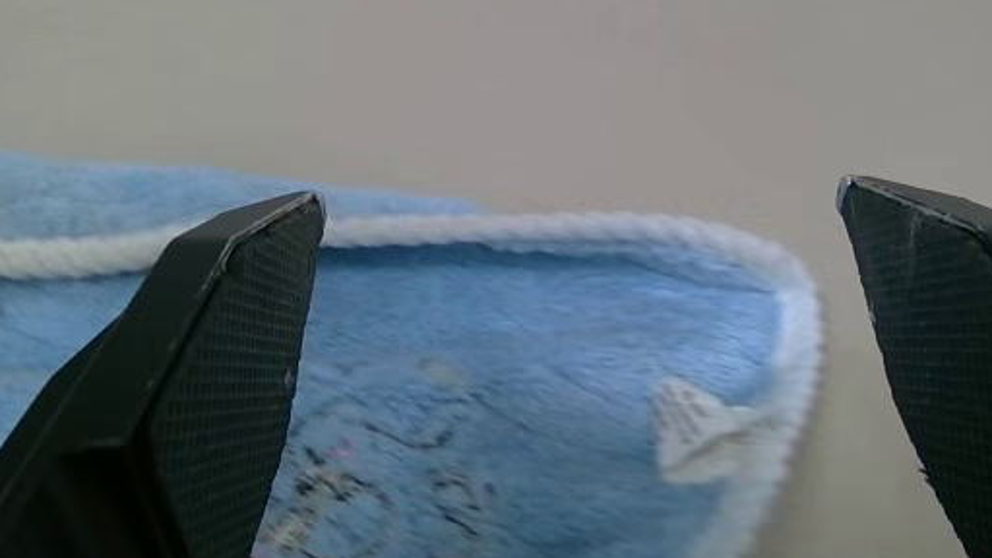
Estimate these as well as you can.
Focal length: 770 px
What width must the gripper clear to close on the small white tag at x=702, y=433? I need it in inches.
0.6 in, roughly.
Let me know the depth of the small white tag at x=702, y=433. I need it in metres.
I'd say 0.140 m.
